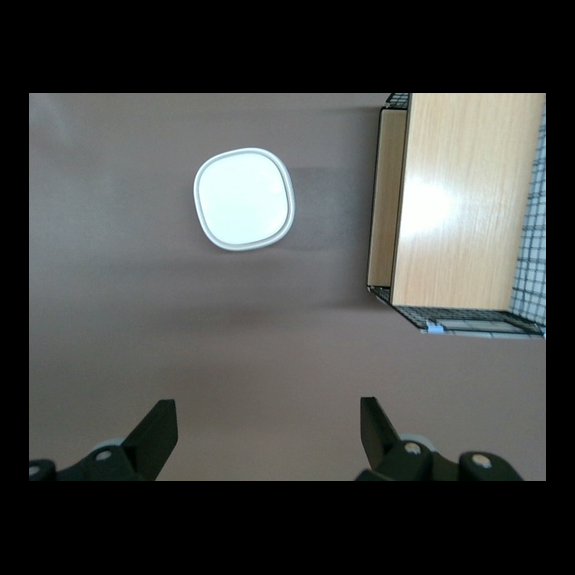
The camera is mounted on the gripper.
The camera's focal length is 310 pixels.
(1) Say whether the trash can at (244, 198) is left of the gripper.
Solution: Yes.
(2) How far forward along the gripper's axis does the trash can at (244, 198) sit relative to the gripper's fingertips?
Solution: Approx. 274 mm.
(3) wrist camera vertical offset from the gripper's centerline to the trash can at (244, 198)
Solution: You need 137 mm up.
